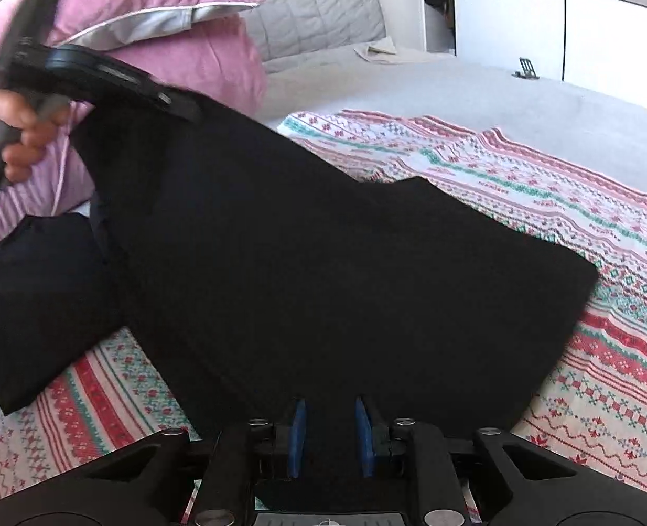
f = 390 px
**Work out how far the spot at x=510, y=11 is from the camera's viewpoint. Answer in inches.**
62.8 in

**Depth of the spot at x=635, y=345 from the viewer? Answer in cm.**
21.0 cm

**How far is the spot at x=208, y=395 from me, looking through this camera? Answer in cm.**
20.8 cm

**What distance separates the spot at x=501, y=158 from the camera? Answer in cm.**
46.7 cm

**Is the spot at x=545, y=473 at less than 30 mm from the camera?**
No

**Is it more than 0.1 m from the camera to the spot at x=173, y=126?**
Yes

